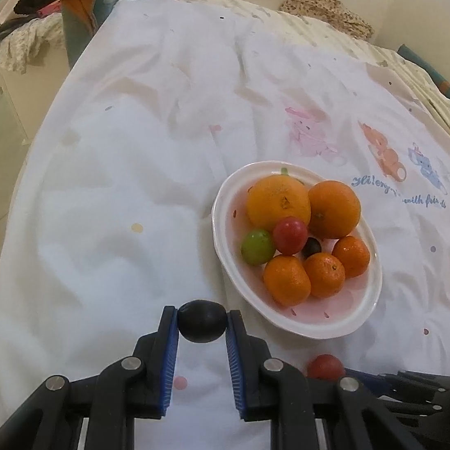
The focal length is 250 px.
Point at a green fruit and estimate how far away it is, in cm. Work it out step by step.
Pixel: (258, 247)
Edges: (251, 230), (262, 264)
Apparent size = √((262 - 251)² + (264 - 230)²) = 36 px
Real size ≈ 3.0 cm
Distance = focal length · real size / apparent size = 250 · 3.0 / 36 = 20.8 cm
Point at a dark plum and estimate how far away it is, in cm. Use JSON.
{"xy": [202, 323], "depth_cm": 10.9}
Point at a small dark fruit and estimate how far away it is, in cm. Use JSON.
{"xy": [312, 247], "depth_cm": 23.7}
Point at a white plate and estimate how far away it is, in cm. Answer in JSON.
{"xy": [323, 330], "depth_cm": 18.9}
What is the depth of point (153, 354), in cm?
8.4
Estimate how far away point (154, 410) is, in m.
0.065
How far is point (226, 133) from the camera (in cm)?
28.7
